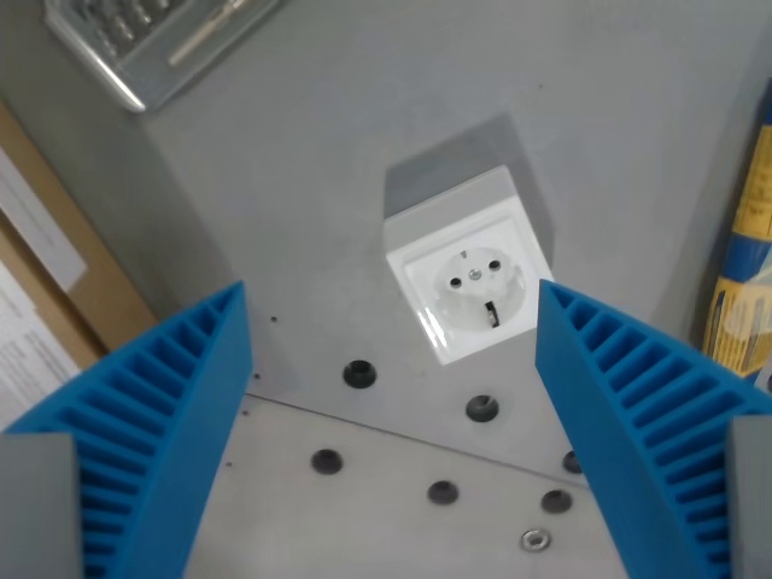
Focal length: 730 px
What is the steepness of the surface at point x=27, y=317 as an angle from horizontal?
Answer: 1 deg
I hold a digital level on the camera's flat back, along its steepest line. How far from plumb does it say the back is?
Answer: 66 deg
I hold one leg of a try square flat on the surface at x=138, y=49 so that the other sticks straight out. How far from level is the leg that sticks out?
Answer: 86 deg
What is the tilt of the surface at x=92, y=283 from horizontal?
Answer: 87 deg
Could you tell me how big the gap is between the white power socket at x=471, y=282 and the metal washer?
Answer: 15.6 cm
